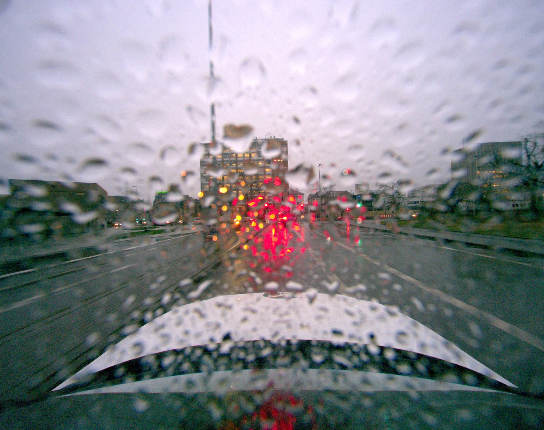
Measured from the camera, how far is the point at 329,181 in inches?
1078

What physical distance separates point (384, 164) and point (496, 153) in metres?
14.4

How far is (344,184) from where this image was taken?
88.6ft

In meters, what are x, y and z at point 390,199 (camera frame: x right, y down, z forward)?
(14.59, -1.96, 25.04)

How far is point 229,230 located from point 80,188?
3790cm

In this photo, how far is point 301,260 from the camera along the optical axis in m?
33.8

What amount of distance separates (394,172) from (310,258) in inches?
682

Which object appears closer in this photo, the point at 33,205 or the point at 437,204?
the point at 33,205

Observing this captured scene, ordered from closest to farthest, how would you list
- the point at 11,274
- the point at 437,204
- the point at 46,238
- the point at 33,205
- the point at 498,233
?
the point at 11,274
the point at 498,233
the point at 46,238
the point at 33,205
the point at 437,204

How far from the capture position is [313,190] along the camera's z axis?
122 feet

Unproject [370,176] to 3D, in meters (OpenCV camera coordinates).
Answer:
(12.45, -4.81, 25.80)

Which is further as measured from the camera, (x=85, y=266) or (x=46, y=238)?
(x=46, y=238)

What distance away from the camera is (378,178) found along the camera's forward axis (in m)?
25.4

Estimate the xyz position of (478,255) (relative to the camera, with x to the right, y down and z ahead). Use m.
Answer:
(7.42, 1.42, 7.22)

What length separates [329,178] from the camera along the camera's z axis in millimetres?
27494

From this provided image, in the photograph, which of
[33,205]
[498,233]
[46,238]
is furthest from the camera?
[33,205]

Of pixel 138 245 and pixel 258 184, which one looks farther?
pixel 258 184

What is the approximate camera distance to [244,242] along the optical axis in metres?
10.7

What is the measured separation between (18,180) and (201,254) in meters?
40.0

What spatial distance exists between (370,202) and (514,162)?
55.8 ft

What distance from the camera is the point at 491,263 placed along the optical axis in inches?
237

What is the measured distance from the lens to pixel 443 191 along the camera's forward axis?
6551 centimetres

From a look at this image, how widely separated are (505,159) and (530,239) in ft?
75.2
